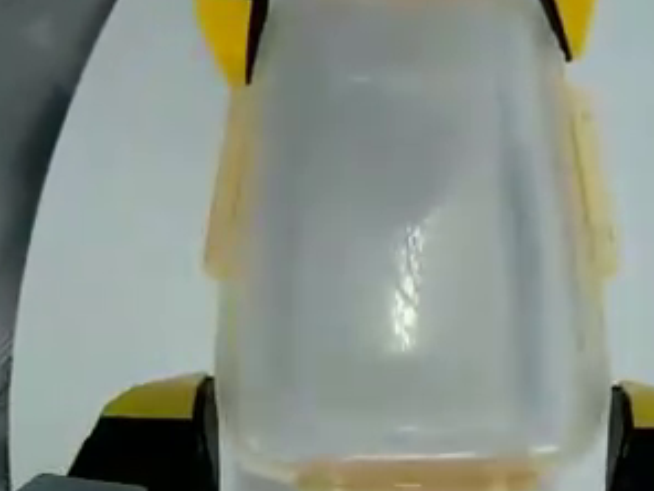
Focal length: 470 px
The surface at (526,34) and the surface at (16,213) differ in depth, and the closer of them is the surface at (526,34).
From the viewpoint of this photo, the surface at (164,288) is 20.7 centimetres away.
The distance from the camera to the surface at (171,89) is 23.9 centimetres.
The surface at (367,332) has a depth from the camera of 15.8 centimetres.
